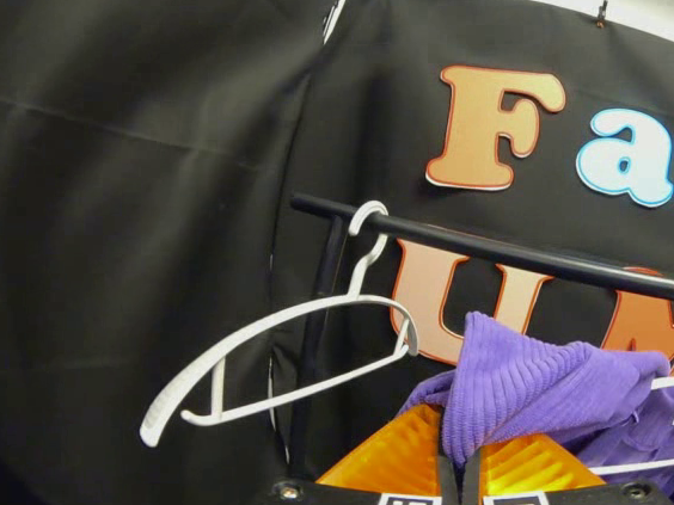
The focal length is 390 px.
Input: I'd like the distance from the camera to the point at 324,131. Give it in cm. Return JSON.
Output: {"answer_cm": 78.8}
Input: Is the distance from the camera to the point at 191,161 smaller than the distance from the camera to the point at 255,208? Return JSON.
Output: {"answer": true}
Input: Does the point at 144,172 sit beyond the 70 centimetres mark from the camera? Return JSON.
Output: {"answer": false}
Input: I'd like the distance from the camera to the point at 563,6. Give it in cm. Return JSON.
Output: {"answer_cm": 63.5}
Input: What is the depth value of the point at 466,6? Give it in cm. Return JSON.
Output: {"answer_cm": 68.7}
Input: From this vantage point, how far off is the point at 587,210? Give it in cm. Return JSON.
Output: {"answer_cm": 59.2}
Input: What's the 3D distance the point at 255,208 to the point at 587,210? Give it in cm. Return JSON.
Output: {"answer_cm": 64.6}
